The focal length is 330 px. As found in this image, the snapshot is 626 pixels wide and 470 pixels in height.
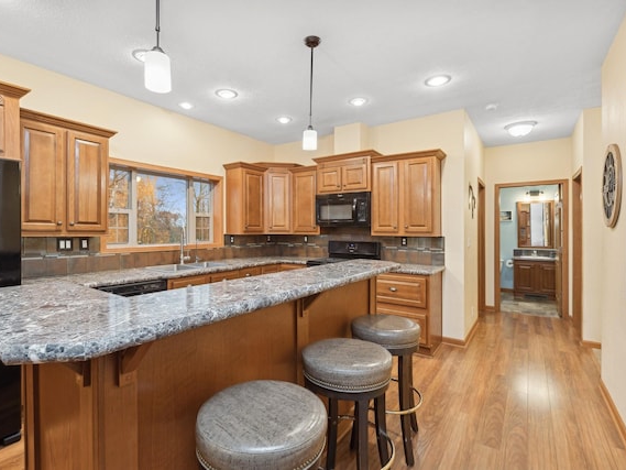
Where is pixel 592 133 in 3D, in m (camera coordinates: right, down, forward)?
(3.09, -1.12, 3.80)

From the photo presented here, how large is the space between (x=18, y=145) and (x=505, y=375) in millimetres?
4337

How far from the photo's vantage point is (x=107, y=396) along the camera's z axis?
923 millimetres

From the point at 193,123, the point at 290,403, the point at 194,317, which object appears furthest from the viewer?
the point at 193,123

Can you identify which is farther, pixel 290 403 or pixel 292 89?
pixel 292 89

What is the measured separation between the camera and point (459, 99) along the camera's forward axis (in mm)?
3581

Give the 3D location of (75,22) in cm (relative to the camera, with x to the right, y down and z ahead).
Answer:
(-161, -144, 220)

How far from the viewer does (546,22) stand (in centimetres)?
230

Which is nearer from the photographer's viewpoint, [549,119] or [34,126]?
[34,126]

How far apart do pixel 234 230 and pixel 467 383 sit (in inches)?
126

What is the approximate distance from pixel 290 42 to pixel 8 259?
2420mm

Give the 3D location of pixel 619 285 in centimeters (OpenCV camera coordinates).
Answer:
(209, 34, 234)

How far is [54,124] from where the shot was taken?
102 inches

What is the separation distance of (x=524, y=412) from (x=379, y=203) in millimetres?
2426

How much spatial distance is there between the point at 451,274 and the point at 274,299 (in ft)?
10.7

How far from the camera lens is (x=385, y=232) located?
4.06 meters

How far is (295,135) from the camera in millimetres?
4966

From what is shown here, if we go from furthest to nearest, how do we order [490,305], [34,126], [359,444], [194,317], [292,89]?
[490,305] > [292,89] > [34,126] > [359,444] > [194,317]

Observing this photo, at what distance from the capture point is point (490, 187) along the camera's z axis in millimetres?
5548

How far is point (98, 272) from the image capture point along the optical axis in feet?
10.3

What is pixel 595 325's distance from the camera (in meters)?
3.88

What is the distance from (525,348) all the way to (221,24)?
4.35m

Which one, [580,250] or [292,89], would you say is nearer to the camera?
[292,89]
